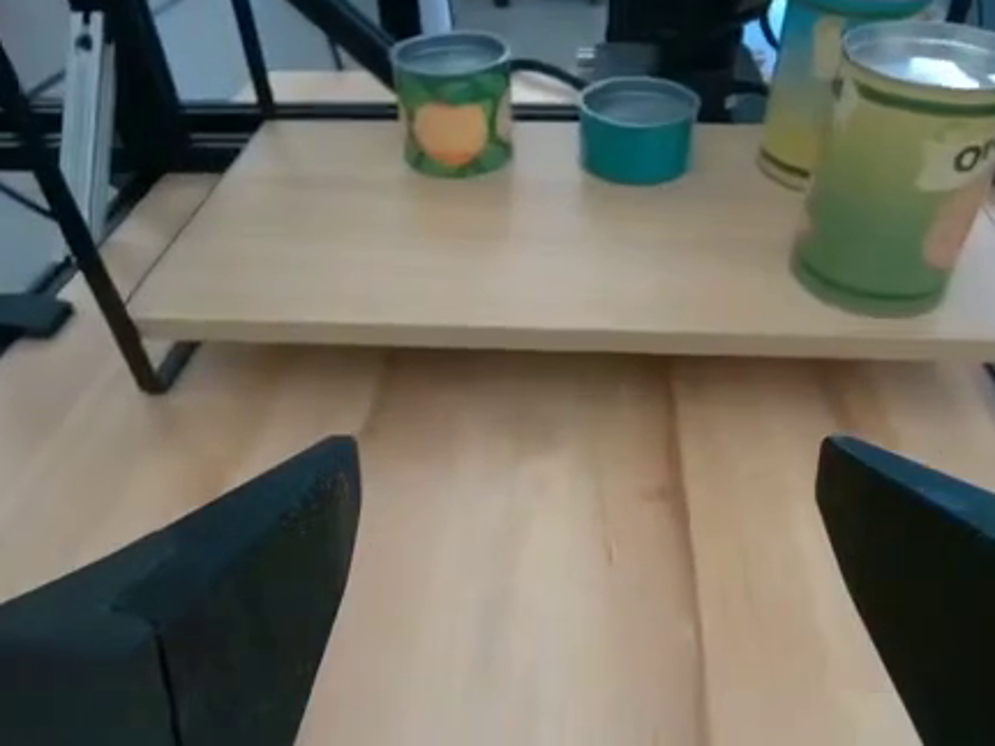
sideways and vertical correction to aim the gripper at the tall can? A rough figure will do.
Approximately 13 cm right and 2 cm up.

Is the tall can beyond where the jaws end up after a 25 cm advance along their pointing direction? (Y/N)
N

